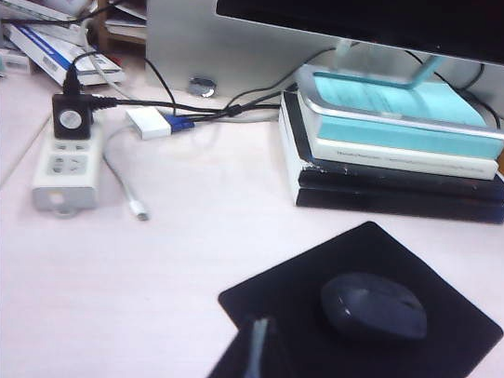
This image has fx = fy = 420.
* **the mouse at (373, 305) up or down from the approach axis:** down
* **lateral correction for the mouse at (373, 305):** right
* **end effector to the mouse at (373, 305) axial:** 18.9 cm
